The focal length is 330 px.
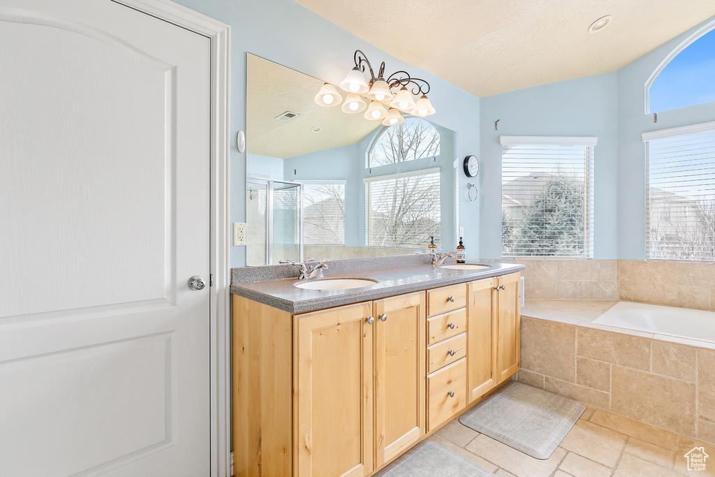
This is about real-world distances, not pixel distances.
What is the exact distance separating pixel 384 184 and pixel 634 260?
247cm

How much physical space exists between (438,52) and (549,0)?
0.71 meters

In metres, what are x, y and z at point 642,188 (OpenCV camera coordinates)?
(2.55, -0.45, 2.95)

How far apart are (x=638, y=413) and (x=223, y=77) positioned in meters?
3.09

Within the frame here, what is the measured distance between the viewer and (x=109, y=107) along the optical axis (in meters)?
1.29

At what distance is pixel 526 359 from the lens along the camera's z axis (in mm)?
2578

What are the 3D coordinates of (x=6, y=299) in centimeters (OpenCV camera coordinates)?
(-119, 21, 112)

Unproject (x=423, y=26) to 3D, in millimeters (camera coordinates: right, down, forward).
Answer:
(422, -1352, 2104)

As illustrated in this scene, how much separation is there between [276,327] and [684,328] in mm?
3120

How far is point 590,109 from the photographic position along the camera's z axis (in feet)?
10.3

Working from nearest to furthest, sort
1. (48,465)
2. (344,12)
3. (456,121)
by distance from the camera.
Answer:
(48,465)
(344,12)
(456,121)

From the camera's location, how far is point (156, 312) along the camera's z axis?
55.0 inches

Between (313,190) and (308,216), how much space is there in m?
0.17

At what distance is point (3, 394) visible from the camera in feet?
3.63

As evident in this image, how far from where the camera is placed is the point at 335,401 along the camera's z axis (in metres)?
1.33

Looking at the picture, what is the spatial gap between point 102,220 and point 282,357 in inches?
34.7

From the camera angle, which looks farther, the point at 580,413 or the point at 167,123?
the point at 580,413

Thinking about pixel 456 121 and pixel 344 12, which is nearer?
pixel 344 12

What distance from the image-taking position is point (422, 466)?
5.42 feet

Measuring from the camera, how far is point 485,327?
2.19 metres

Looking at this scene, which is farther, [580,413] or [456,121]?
[456,121]

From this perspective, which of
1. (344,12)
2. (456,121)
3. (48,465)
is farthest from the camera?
(456,121)

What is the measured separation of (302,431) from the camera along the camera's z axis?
1.22 m
